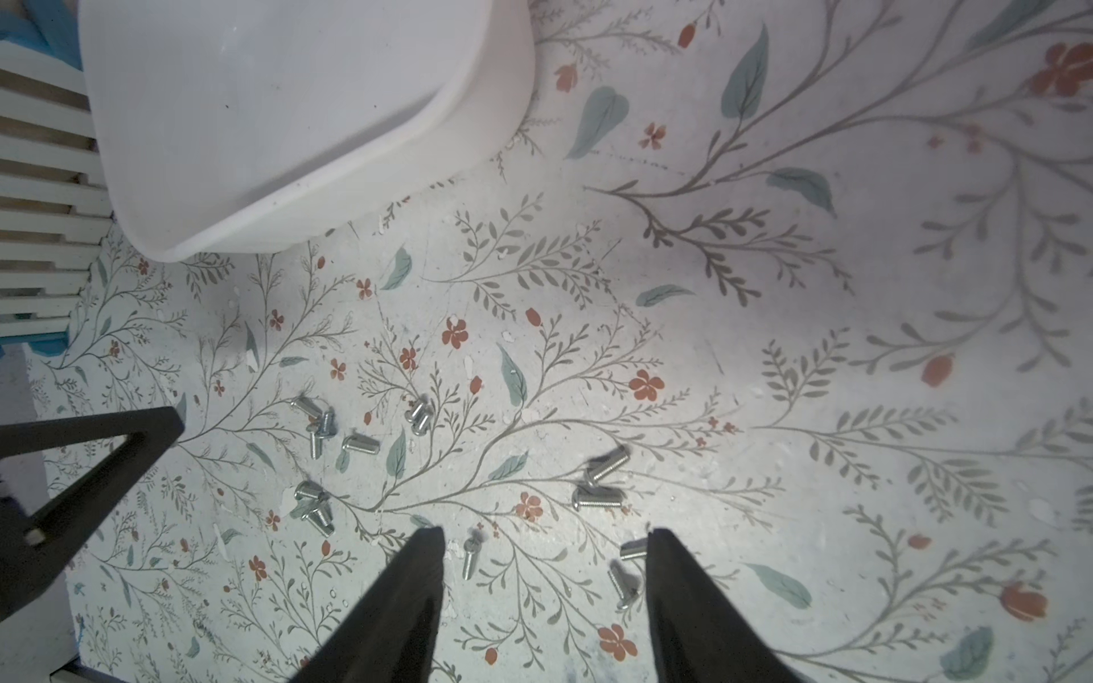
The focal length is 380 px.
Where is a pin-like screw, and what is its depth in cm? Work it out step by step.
Location: (605, 496)
Opposite edges: (572, 499), (624, 499)
Size in pixels = 624 - 572 = 52 px
Physical size ≈ 2.5 cm
Depth = focal length * physical size / size in pixels = 380 * 2.5 / 52 = 18.3 cm
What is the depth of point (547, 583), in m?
0.205
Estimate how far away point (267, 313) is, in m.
0.271
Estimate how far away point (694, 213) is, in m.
0.163
